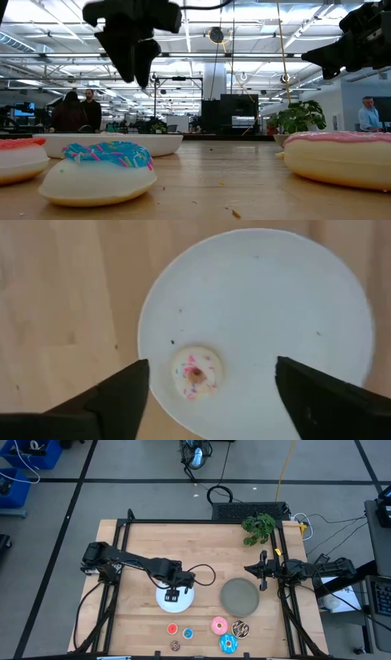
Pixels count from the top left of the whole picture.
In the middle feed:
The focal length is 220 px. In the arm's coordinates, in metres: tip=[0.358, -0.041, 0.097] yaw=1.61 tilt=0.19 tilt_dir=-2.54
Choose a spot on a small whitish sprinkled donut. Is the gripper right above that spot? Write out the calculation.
Small whitish sprinkled donut: at (197, 371)
Spot straight below the gripper: (212, 327)
Error right in the picture: about -0.014 m
Error up in the picture: about -0.039 m
Picture right, in the arm's axes = (cos(yaw), sin(yaw)) = (cos(1.61), sin(1.61)) = (-0.039, 0.999)
Picture up, in the arm's axes = (-sin(yaw), cos(yaw)) = (-0.999, -0.039)
Move = error right * picture right + error up * picture up = -0.014 * (-0.039, 0.999) + (-0.039) * (-0.999, -0.039) = (0.040, -0.012) m
New position = tip + move = (0.358, -0.041) + (0.040, -0.012) = (0.398, -0.053) m
Distance to move = sqrt(0.040^2 + (-0.012)^2) = 0.042 m
Lined up (within 0.02 m)? 0.042 >= 0.02, so no
